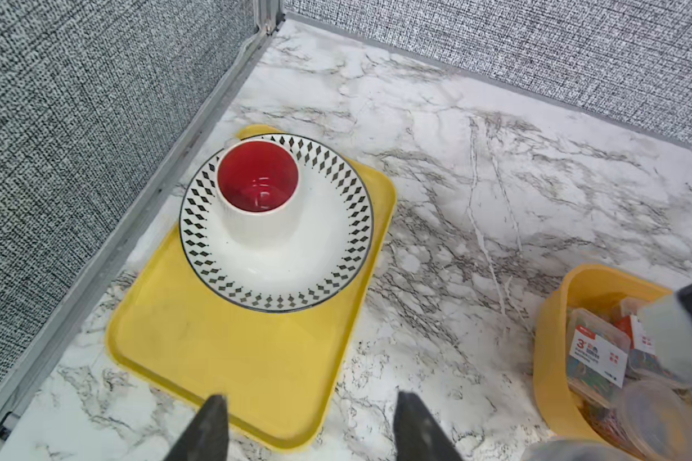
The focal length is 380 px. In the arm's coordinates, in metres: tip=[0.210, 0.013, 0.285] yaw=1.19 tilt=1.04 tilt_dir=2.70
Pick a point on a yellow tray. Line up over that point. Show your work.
Yellow tray: pixel (202, 347)
Spot straight below the gripper: (274, 441)
Gap right in the picture ≈ -0.071 m
Gap up in the picture ≈ 0.072 m
Picture right, in the arm's axes = (cos(yaw), sin(yaw)) = (cos(1.19), sin(1.19)) = (0.372, 0.928)
Picture up, in the arm's axes = (-sin(yaw), cos(yaw)) = (-0.928, 0.372)
Move = gap right × picture right + gap up × picture up = -0.071 × (0.372, 0.928) + 0.072 × (-0.928, 0.372) = (-0.093, -0.039) m
Target = tip + move = (0.210, 0.013) + (-0.093, -0.039) = (0.117, -0.026) m
Length of the move = √((-0.093)² + (-0.039)²) = 0.101 m
Lined up already (within 0.02 m)? 0.101 ≥ 0.02, so no
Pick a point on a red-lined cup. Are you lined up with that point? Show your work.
Red-lined cup: pixel (259, 175)
Spot straight below the gripper: (274, 441)
Gap right in the picture ≈ -0.026 m
Gap up in the picture ≈ 0.227 m
Picture right, in the arm's axes = (cos(yaw), sin(yaw)) = (cos(1.19), sin(1.19)) = (0.372, 0.928)
Picture up, in the arm's axes = (-sin(yaw), cos(yaw)) = (-0.928, 0.372)
Move = gap right × picture right + gap up × picture up = -0.026 × (0.372, 0.928) + 0.227 × (-0.928, 0.372) = (-0.220, 0.060) m
Target = tip + move = (0.210, 0.013) + (-0.220, 0.060) = (-0.010, 0.073) m
Length of the move = √((-0.220)² + 0.060²) = 0.228 m
Lined up (within 0.02 m)? 0.228 ≥ 0.02, so no
